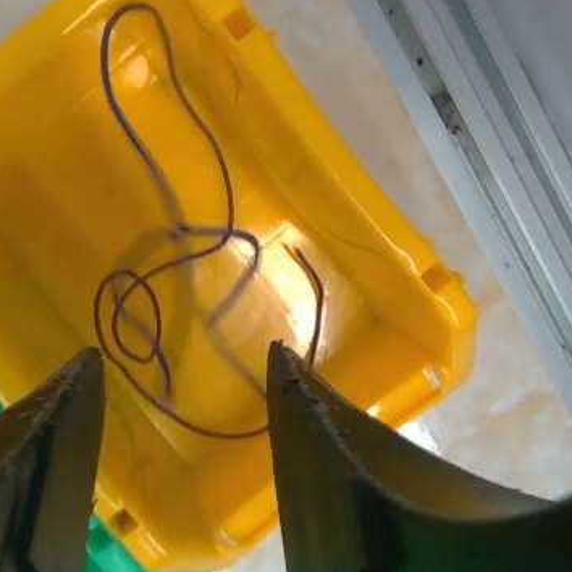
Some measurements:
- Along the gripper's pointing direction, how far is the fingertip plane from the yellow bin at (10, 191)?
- 10.0 cm
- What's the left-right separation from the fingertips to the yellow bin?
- Left by 6.9 cm
